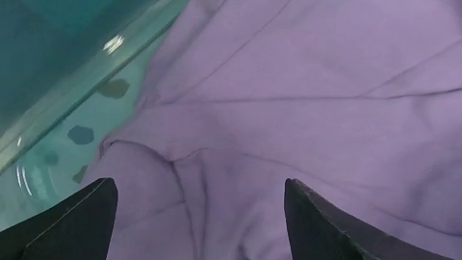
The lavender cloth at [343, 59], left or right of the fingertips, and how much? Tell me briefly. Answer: Something like 8.6 cm right.
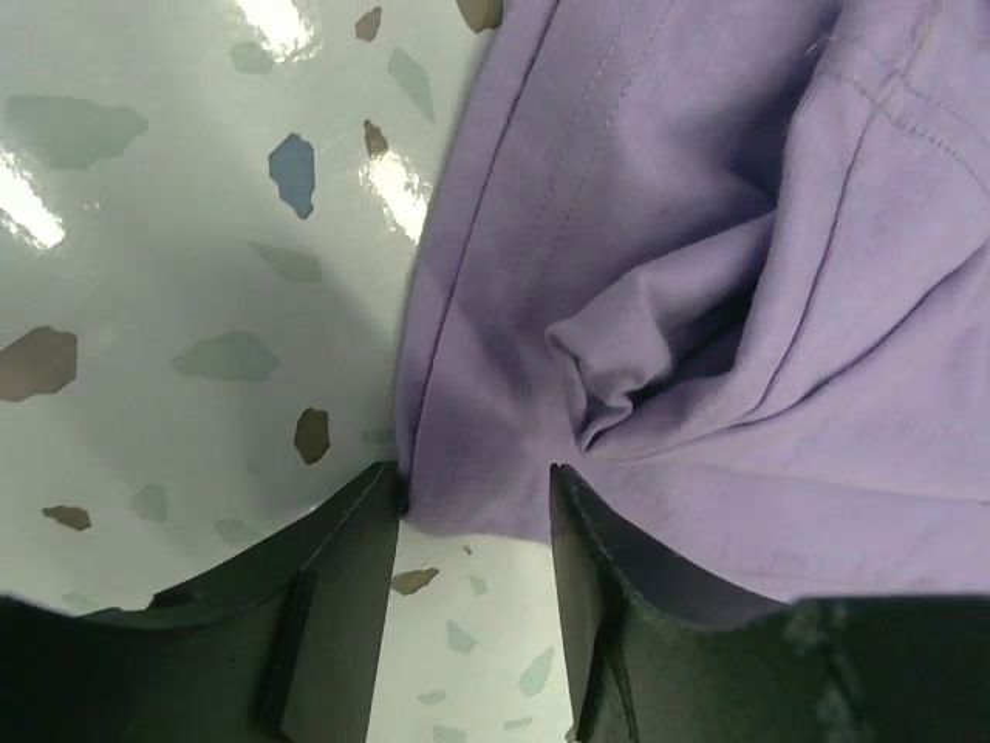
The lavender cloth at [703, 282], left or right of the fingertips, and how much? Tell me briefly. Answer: Something like 4.7 cm right.
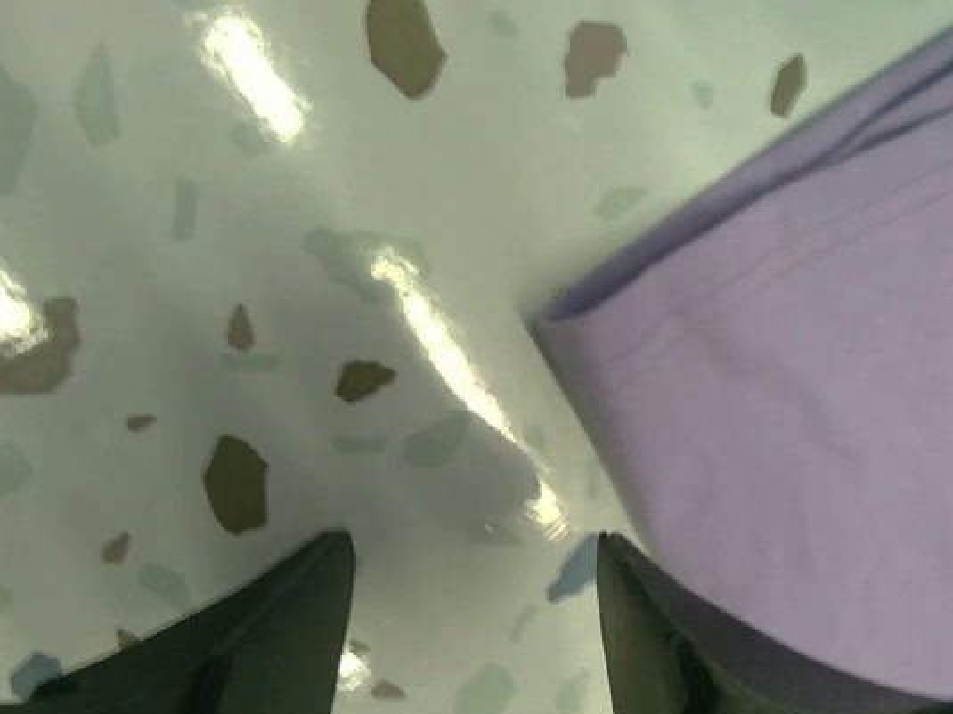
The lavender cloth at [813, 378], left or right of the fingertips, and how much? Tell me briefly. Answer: Something like 8.9 cm right.
